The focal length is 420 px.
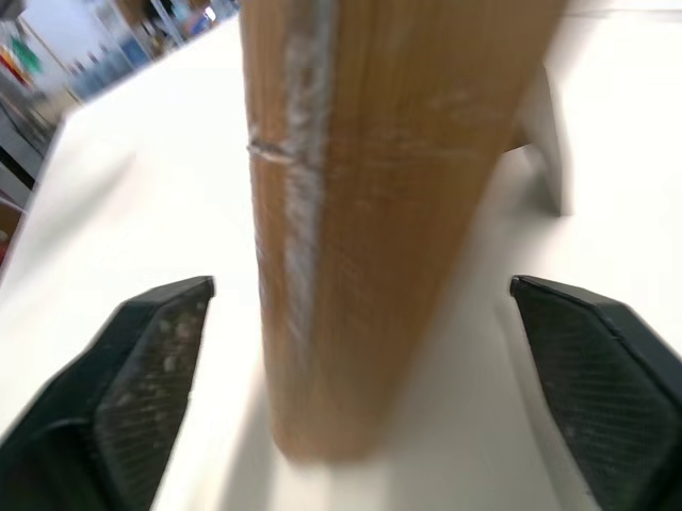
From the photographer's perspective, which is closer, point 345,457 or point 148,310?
point 148,310

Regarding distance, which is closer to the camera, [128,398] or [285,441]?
[128,398]

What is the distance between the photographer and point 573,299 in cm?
7.7

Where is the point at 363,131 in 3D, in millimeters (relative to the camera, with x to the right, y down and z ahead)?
(4, -19, 65)

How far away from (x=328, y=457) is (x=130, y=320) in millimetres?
63

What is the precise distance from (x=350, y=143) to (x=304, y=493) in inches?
3.56

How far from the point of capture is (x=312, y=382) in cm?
8.9

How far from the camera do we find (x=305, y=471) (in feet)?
0.37

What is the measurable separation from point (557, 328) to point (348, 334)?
4.1 centimetres

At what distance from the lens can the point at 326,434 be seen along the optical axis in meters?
0.10

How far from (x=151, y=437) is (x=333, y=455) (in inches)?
2.03

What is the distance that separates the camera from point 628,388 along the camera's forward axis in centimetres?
6.3

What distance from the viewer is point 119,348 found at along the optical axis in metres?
0.06

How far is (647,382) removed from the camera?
0.06 m

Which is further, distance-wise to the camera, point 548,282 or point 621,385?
point 548,282

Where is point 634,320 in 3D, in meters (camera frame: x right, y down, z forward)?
(0.050, 0.011, 0.069)

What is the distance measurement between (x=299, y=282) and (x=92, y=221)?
11.92 inches

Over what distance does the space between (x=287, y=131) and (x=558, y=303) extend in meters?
0.06

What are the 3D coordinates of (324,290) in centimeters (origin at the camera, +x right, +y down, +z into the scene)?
(-0.2, 0.7, 7.9)

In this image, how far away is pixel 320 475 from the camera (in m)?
0.11

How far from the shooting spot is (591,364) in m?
0.07
